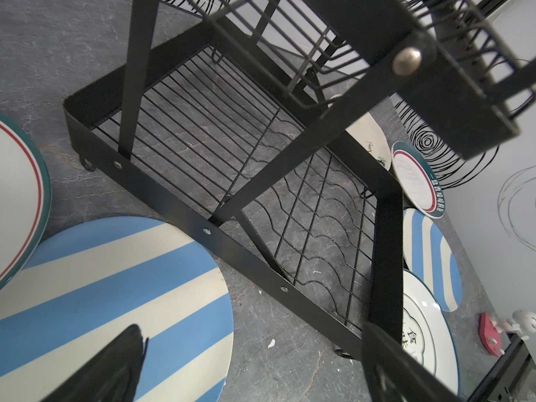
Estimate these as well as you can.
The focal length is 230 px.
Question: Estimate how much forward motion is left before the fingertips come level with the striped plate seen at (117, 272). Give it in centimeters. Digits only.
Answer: 11.2

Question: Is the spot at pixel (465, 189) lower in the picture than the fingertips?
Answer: no

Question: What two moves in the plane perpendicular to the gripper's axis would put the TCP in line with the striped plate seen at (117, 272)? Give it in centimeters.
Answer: left 12.8, down 7.0

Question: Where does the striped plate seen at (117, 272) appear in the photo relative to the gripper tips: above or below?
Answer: above

